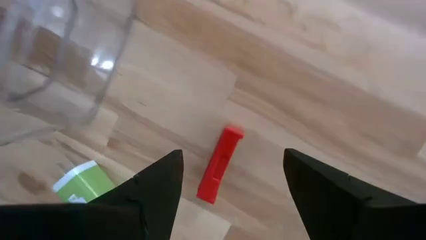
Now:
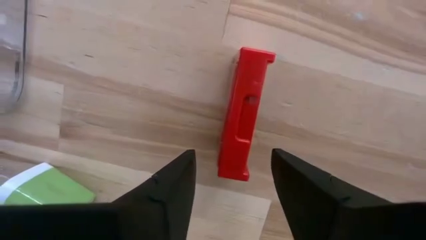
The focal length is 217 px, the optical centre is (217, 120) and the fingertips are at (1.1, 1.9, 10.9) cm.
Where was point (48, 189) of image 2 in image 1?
[94, 179]
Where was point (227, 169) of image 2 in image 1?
[203, 193]
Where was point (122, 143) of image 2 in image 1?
[143, 160]
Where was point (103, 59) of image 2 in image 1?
[147, 107]
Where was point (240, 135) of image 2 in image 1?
[214, 176]
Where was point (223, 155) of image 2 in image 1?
[202, 184]
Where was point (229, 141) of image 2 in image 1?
[208, 177]
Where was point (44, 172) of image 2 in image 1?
[92, 167]
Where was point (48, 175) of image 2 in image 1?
[95, 169]
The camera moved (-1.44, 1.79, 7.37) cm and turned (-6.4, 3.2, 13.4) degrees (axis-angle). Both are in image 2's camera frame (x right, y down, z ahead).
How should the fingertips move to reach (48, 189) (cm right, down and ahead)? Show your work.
In image 1: (94, 179)
Lens distortion: small
Without the rotation = (94, 179) rotated by (6.4, -3.2, -13.4) degrees = (96, 183)
Disparity in x = 96 - 48 = 48 px
Pixels from centre = 96 - 217 = -121 px
Depth = (focal length · move right - pixels from centre · move ahead) / disparity = (217 · (-1.44) - (-121) · 7.37) / 48 = (-312.48 - (-891.77)) / 48 = 579.29 / 48 = 12.1 cm
Right of the camera ≈ -9.6 cm
Down from the camera ≈ 3.9 cm
From the fingertips = (right, down, depth) - fingertips = (-9.6, 3.9, 12.1) - (1.1, 1.9, 10.9) = (-10.7, 2.0, 1.2) cm
Between the fingers? no
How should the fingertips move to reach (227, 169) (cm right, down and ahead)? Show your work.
In image 1: (203, 193)
Lens distortion: small, but the point shifts too little to triangulate reliably
Depth by eye ≈ 10.1 cm
Right of the camera = (x - centre x) · depth / focal length = (227 - 217) · 10.1 / 217 = 0.5 cm
Down from the camera = (y - centre y) · depth / focal length = (169 - 120) · 10.1 / 217 = 2.3 cm
From the fingertips = (right, down, depth) - fingertips = (0.5, 2.3, 10.1) - (1.1, 1.9, 10.9) = (-0.6, 0.4, -0.8) cm
Between the fingers? yes
